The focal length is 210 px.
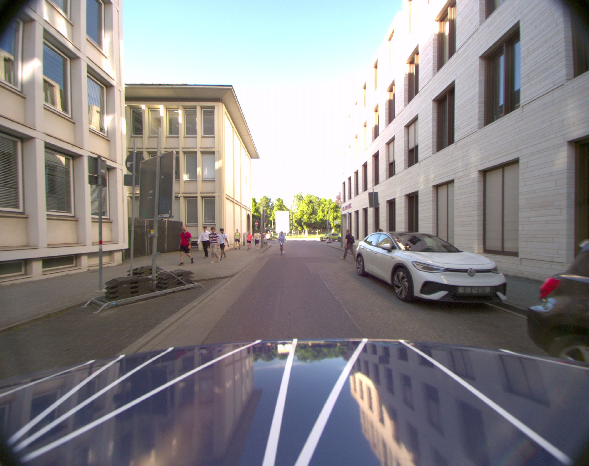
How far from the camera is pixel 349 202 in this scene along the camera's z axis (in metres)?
23.6

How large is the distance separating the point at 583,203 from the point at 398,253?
15.1 ft

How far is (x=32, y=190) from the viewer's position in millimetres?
5572

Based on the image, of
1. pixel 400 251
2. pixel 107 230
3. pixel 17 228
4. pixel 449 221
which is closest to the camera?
pixel 400 251

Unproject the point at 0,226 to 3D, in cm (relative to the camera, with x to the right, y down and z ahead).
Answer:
(-728, -21, 510)

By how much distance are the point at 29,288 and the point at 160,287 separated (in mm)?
3773

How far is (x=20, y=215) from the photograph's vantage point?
18.1 feet

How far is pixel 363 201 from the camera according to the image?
19115mm

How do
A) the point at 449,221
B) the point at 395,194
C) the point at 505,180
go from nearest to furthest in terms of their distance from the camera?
the point at 505,180 → the point at 449,221 → the point at 395,194

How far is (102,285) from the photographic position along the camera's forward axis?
6070mm

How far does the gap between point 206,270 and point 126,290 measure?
4.55 meters

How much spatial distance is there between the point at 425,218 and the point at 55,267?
14.6m

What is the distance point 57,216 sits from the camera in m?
6.43

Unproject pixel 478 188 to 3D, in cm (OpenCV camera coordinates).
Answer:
(662, -169, 748)

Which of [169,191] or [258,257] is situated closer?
[169,191]

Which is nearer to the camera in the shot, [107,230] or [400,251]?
[400,251]

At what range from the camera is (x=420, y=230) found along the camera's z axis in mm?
10859

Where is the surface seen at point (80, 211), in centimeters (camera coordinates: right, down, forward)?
(-717, -80, 688)

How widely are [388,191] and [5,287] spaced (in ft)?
55.5

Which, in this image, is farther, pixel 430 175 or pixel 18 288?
pixel 430 175

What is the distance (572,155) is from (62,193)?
14327 mm

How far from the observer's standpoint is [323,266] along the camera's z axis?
33.3 ft

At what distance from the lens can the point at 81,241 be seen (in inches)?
272
